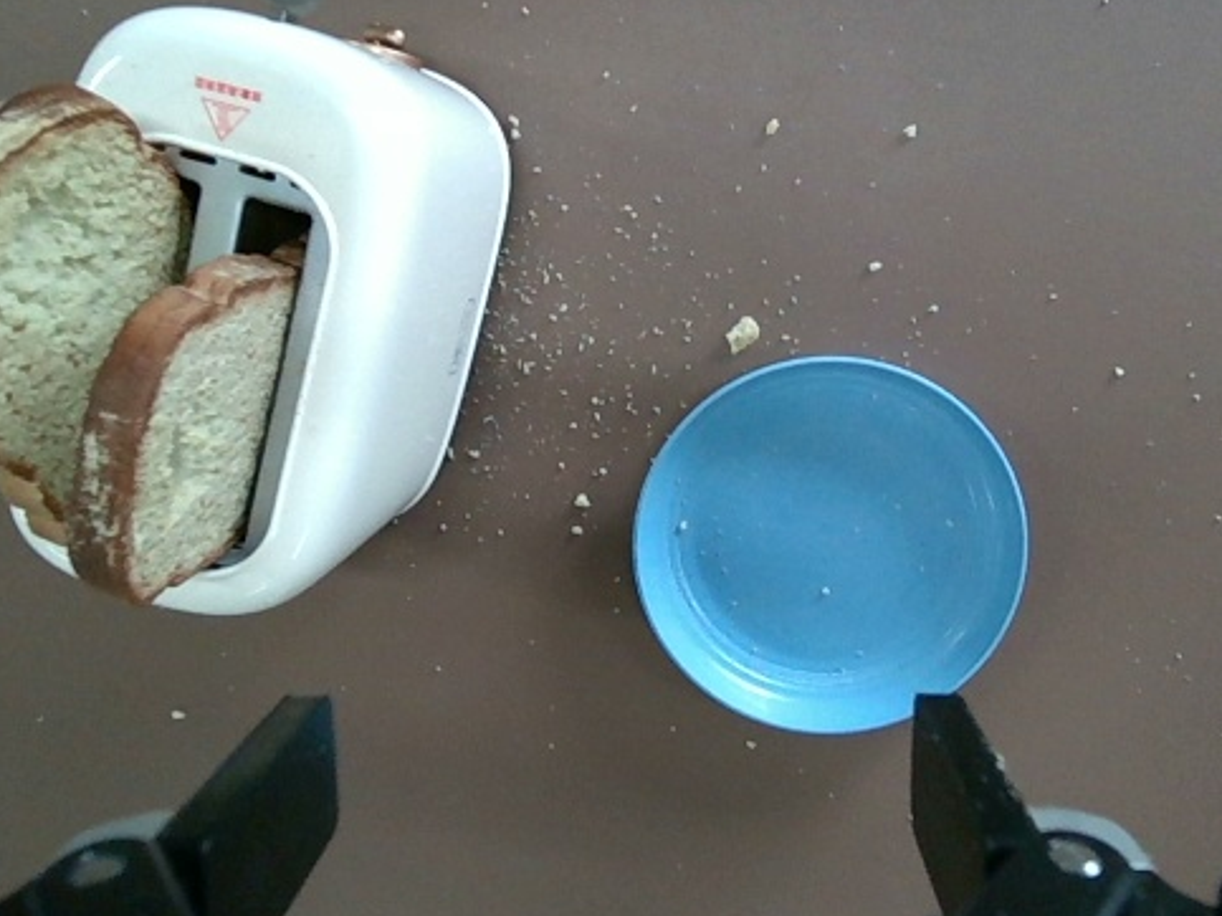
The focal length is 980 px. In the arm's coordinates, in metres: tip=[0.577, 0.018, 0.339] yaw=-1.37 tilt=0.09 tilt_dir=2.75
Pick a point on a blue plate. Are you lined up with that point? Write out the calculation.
Blue plate: at (833, 537)
Spot straight below the gripper: (703, 359)
Offset right in the picture ≈ 0.066 m
Offset up in the picture ≈ -0.093 m
Picture right, in the arm's axes = (cos(yaw), sin(yaw)) = (cos(-1.37), sin(-1.37)) = (0.199, -0.980)
Picture up, in the arm's axes = (-sin(yaw), cos(yaw)) = (0.980, 0.199)
Move = offset right · picture right + offset up · picture up = 0.066 · (0.199, -0.980) + (-0.093) · (0.980, 0.199) = (-0.078, -0.083) m
Target = tip + move = (0.577, 0.018) + (-0.078, -0.083) = (0.499, -0.065) m
Length of the move = √((-0.078)² + (-0.083)²) = 0.114 m
Lined up (within 0.02 m)? 0.114 ≥ 0.02, so no
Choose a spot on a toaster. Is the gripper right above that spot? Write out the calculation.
Toaster: at (388, 272)
Spot straight below the gripper: (703, 359)
Offset right in the picture ≈ -0.106 m
Offset up in the picture ≈ 0.060 m
Picture right, in the arm's axes = (cos(yaw), sin(yaw)) = (cos(-1.37), sin(-1.37)) = (0.199, -0.980)
Picture up, in the arm's axes = (-sin(yaw), cos(yaw)) = (0.980, 0.199)
Move = offset right · picture right + offset up · picture up = -0.106 · (0.199, -0.980) + 0.060 · (0.980, 0.199) = (0.038, 0.116) m
Target = tip + move = (0.577, 0.018) + (0.038, 0.116) = (0.615, 0.134) m
Length of the move = √(0.038² + 0.116²) = 0.122 m
Lined up (within 0.02 m)? 0.122 ≥ 0.02, so no
